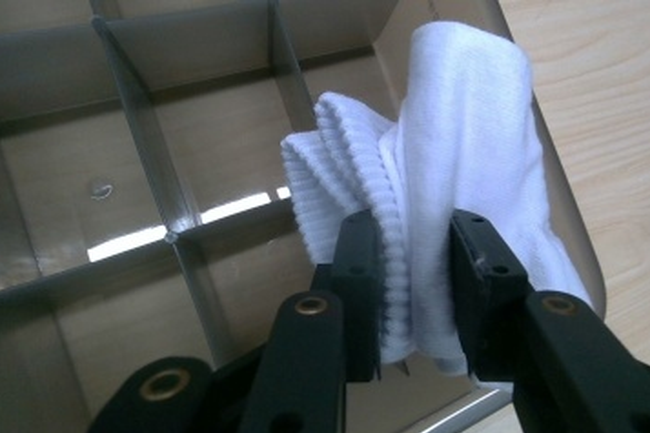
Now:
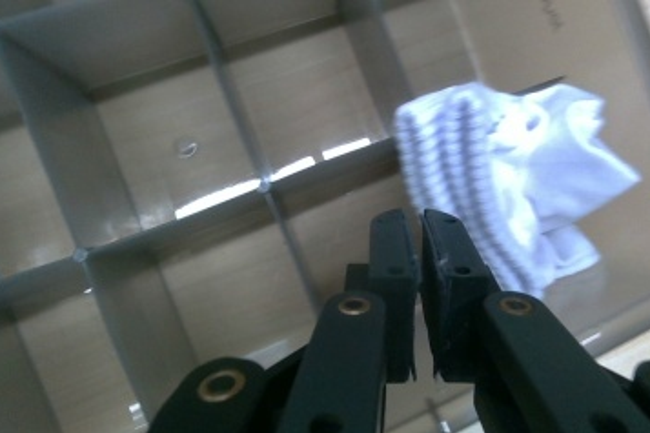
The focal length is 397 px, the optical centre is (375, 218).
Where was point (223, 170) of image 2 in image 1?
[139, 213]
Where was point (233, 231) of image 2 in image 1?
[146, 278]
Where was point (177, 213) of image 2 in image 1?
[84, 257]
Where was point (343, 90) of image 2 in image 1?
[271, 139]
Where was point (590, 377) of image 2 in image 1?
on the gripper
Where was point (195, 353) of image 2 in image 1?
[88, 410]
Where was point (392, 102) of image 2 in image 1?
hidden
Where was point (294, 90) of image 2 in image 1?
[221, 136]
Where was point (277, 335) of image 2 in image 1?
hidden
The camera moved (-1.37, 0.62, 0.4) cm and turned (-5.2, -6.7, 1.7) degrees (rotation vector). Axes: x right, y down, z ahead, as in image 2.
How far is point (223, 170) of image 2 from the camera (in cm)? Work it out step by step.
Match in image 1: (139, 213)
Lens distortion: small
Corrected for the turn = (139, 213) rotated by (5.2, 6.7, -1.7) degrees = (197, 184)
Parallax in x = 197 - 223 = -26 px
Pixels from centre = 197 - 375 = -178 px
Depth = (focal length * move right - pixels from centre * move ahead) / parallax = (397 * (-1.37) - (-178) * 0.4) / (-26) = (-543.89 - (-71.2)) / (-26) = -472.69 / (-26) = 18.2 cm
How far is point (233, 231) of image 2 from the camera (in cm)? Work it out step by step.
Match in image 1: (146, 278)
Lens distortion: small
Corrected for the turn = (146, 278) rotated by (5.2, 6.7, -1.7) degrees = (207, 245)
Parallax in x = 207 - 233 = -26 px
Pixels from centre = 207 - 375 = -168 px
Depth = (focal length * move right - pixels from centre * move ahead) / parallax = (397 * (-1.37) - (-168) * 0.4) / (-26) = (-543.89 - (-67.2)) / (-26) = -476.69 / (-26) = 18.3 cm
